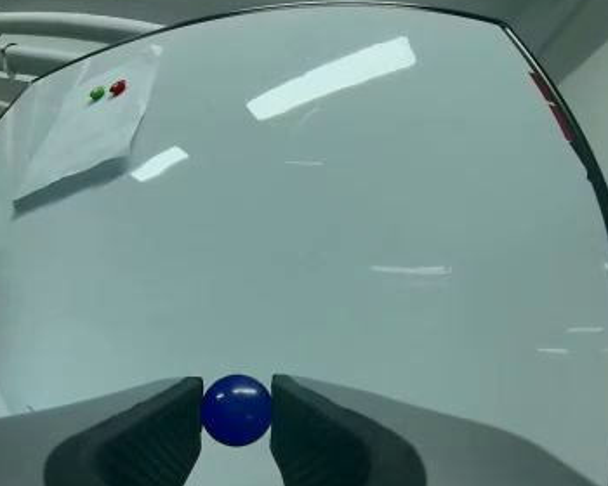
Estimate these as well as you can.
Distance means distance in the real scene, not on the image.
measured distance the point at column 271, row 96 to the point at column 245, row 460 - 29.3 centimeters
depth at the point at column 237, row 224 - 17.7 centimeters
more distant: the point at column 197, row 266 or the point at column 435, row 118 - the point at column 435, row 118
